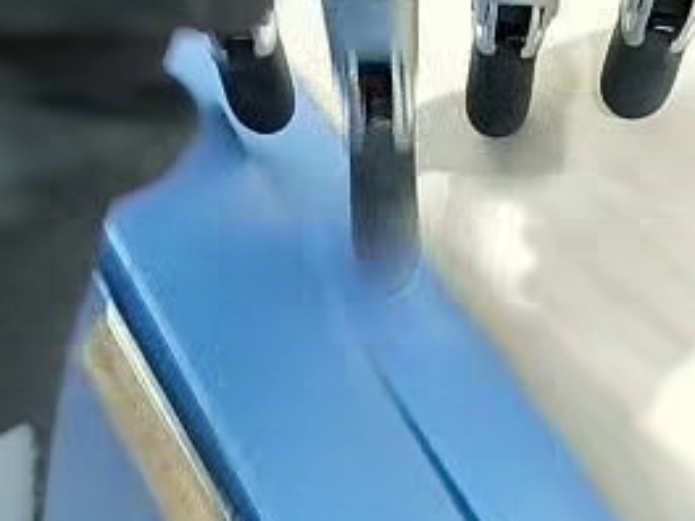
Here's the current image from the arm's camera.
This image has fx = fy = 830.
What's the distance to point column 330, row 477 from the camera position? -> 12.5 centimetres
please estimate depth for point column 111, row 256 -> 13.9 centimetres
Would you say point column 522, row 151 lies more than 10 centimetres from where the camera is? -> yes
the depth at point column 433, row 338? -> 15.2 centimetres
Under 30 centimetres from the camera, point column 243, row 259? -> yes
